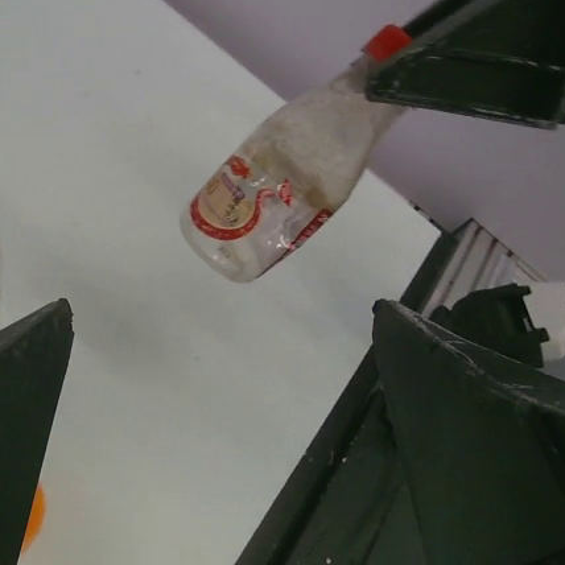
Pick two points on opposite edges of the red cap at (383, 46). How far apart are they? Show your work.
Physical size ≈ 1.9 cm
Edge pixels: (373, 57), (401, 29)
Apparent size = √((401 - 373)² + (57 - 29)²) = 40 px
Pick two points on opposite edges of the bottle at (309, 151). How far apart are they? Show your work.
Physical size ≈ 5.3 cm
Edge pixels: (271, 115), (352, 191)
Apparent size = √((352 - 271)² + (191 - 115)²) = 111 px
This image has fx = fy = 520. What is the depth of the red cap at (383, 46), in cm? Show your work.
Distance from the camera = focal length · physical size / apparent size = 520 · 1.9 / 40 = 24.7 cm
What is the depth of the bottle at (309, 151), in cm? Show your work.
Distance from the camera = focal length · physical size / apparent size = 520 · 5.3 / 111 = 24.8 cm
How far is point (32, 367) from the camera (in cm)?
12.0
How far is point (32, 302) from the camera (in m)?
0.48
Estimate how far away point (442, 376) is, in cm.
10.1
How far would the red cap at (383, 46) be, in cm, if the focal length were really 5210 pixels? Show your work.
Distance from the camera = focal length · physical size / apparent size = 5210 · 1.9 / 40 = 247.5 cm
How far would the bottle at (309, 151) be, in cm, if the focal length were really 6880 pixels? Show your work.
Distance from the camera = focal length · physical size / apparent size = 6880 · 5.3 / 111 = 328.5 cm
